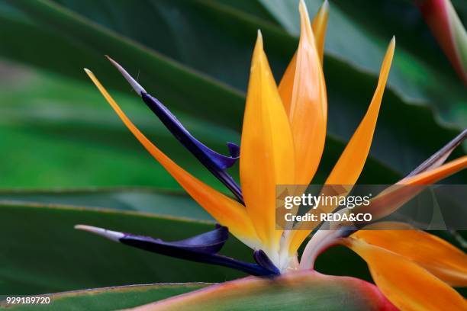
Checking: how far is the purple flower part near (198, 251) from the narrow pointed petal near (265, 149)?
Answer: About 54 mm
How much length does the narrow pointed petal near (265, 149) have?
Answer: About 100 mm
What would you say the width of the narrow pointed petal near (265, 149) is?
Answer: About 22 mm
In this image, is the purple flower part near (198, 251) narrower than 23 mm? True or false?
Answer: True
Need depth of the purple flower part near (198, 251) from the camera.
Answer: About 409 mm
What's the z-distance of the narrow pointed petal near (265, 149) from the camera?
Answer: About 405 mm
